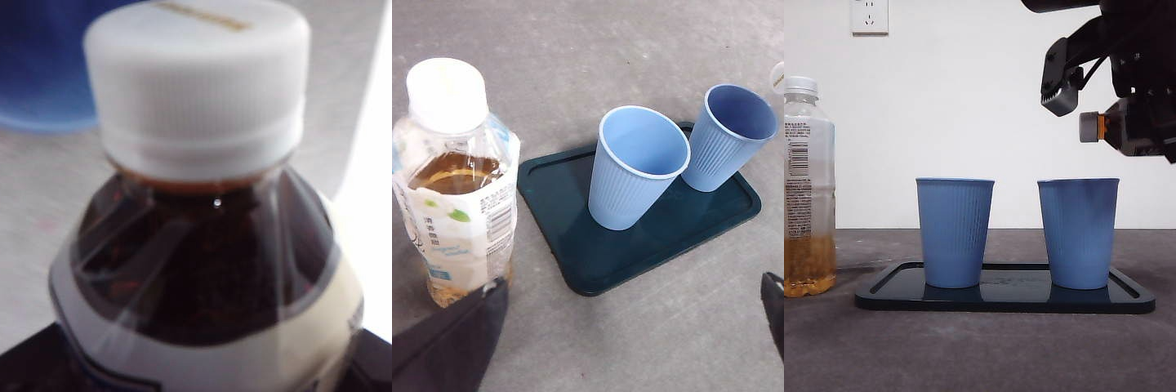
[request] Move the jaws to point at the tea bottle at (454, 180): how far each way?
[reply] left 8.6 cm, up 1.7 cm
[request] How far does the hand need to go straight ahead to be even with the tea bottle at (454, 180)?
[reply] about 6.1 cm
